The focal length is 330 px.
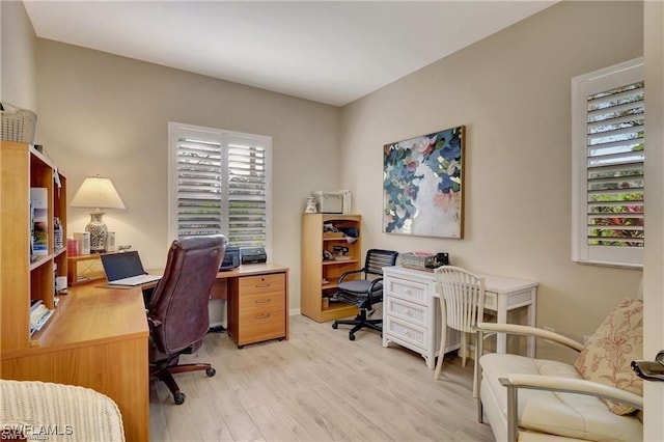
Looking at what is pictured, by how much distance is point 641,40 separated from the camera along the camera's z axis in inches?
79.9

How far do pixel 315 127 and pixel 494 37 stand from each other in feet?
7.59

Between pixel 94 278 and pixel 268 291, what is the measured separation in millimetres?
1473

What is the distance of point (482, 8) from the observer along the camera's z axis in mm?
2453

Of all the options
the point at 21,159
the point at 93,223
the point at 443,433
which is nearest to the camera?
the point at 21,159

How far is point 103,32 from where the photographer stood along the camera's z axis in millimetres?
2770

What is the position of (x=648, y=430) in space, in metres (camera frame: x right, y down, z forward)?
(0.80, 0.53, 0.83)

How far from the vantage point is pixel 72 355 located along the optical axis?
4.71ft

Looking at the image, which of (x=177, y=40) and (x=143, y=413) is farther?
(x=177, y=40)

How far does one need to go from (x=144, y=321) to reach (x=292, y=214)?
2629 mm

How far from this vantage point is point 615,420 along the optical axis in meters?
1.33

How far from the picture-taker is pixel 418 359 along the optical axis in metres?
2.96

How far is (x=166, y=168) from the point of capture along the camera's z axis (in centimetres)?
342

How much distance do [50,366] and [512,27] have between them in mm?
3672

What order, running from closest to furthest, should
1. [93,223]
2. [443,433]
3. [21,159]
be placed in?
[21,159] < [443,433] < [93,223]

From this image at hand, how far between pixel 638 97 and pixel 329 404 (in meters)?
2.79

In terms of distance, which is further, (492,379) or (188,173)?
(188,173)

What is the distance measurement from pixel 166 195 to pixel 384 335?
2647 millimetres

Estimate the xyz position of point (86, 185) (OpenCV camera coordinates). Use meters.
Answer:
(-2.07, -0.30, 2.78)

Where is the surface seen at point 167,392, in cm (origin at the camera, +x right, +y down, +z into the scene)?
(-121, 126, 241)

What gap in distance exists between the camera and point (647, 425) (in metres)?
0.83

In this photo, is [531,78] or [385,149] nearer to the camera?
[531,78]

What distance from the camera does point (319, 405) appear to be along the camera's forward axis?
225 cm
